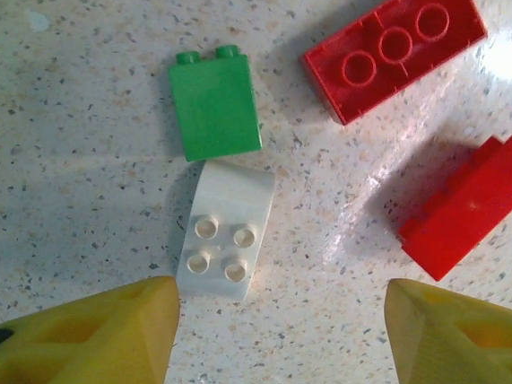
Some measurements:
If the wrist camera were rolled a half turn about its viewing axis before the shot, which side of the long red brick located at x=394, y=40 would the green brick located at x=214, y=106 appear on, right or left? Right
Copying the photo's arrangement of the long red brick located at x=394, y=40 and the green brick located at x=214, y=106 onto a shelf, which side would the long red brick located at x=394, y=40 occupy, left or right? Right
